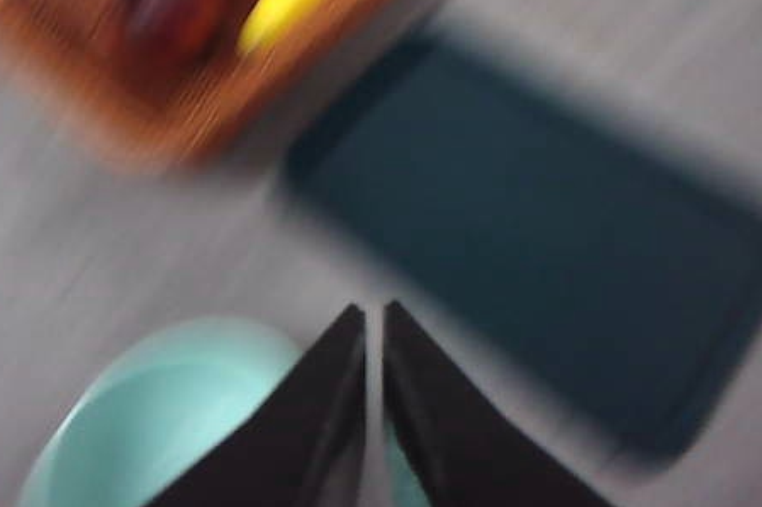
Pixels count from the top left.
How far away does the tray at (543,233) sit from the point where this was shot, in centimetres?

42.6 centimetres

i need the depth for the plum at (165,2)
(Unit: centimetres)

47.1 centimetres

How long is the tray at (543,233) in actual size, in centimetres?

27.0 centimetres

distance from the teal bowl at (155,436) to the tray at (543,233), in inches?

8.9 inches

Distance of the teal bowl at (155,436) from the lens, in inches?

14.2 inches

